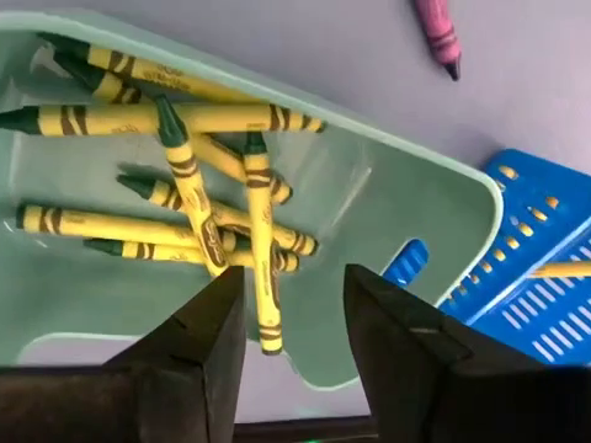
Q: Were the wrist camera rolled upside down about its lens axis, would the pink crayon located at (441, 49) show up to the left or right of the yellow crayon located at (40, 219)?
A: left
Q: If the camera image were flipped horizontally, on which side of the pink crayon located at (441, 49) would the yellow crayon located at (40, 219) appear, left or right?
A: right
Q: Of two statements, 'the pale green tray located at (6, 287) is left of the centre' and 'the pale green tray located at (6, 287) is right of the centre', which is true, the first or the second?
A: the first
